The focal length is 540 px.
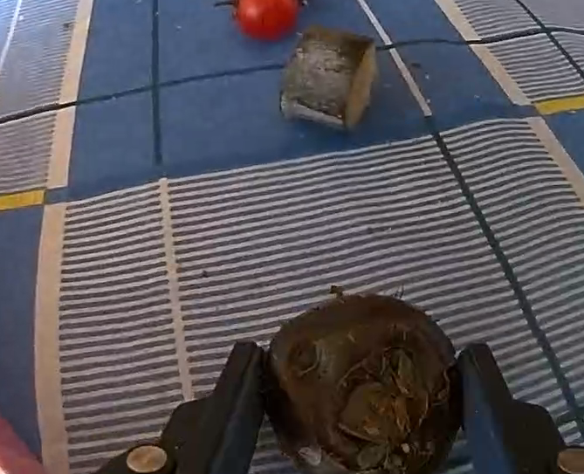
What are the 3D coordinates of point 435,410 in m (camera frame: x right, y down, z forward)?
(0.028, 0.035, 0.100)

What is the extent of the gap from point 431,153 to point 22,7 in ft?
0.741

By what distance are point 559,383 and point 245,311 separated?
8.6 centimetres

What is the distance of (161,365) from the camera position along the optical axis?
13.4cm

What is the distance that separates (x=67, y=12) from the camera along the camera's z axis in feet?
0.778

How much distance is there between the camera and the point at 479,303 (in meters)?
0.140

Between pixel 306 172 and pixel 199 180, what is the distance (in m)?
0.035

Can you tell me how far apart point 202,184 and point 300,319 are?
7.3 centimetres

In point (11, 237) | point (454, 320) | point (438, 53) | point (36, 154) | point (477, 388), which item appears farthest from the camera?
point (438, 53)

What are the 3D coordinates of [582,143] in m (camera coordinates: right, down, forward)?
(0.106, -0.034, 0.174)

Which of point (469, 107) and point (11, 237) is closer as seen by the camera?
point (11, 237)

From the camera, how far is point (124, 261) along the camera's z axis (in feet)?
0.503

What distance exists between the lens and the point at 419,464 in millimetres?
98

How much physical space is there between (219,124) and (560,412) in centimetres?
14.3

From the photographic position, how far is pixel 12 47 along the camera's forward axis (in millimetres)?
223

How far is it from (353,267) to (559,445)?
0.271ft

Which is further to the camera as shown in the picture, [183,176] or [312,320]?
[183,176]

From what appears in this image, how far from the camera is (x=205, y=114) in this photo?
0.622 ft

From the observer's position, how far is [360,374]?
0.102 m

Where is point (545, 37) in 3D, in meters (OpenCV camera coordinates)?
(0.114, -0.092, 0.213)

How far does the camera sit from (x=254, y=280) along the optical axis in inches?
5.85

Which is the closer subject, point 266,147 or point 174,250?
point 174,250

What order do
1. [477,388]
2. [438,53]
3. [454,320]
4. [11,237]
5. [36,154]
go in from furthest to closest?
[438,53], [36,154], [11,237], [454,320], [477,388]
